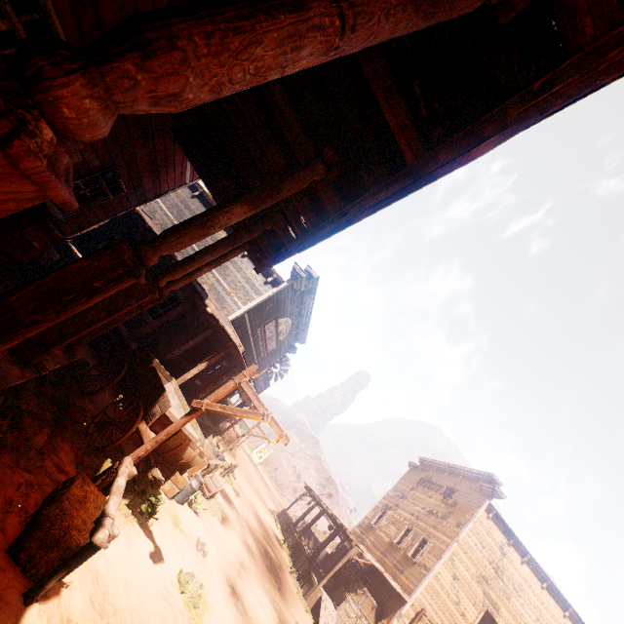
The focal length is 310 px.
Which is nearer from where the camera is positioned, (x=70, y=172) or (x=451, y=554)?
(x=70, y=172)

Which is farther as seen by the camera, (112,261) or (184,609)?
(184,609)

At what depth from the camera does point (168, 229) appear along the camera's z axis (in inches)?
103

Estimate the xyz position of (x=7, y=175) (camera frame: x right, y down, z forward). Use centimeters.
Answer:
(-65, -29, 67)

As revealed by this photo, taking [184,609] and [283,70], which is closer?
[283,70]

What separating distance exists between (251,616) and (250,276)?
11.2m

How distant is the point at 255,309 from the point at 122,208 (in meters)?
6.65

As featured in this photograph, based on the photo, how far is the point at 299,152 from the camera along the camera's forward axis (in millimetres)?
3371

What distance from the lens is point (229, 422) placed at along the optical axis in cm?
2770

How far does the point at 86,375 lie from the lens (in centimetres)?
765

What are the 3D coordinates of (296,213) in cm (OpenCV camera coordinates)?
(-21, -139, 439)

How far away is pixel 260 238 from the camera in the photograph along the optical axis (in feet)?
19.4

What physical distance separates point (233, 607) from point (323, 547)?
44.2 feet

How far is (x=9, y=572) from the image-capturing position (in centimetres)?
313

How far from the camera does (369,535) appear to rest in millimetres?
23453

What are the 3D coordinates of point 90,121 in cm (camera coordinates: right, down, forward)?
(-52, -45, 74)

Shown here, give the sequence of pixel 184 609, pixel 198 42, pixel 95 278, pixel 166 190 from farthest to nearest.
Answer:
pixel 166 190 → pixel 184 609 → pixel 95 278 → pixel 198 42

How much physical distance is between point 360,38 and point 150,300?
5.66 m

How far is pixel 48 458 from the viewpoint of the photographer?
187 inches

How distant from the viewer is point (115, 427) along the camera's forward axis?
6.32 meters

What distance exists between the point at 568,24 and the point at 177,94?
170cm

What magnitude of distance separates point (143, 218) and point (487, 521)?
23.9 m

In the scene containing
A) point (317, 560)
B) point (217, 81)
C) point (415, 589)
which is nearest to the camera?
point (217, 81)
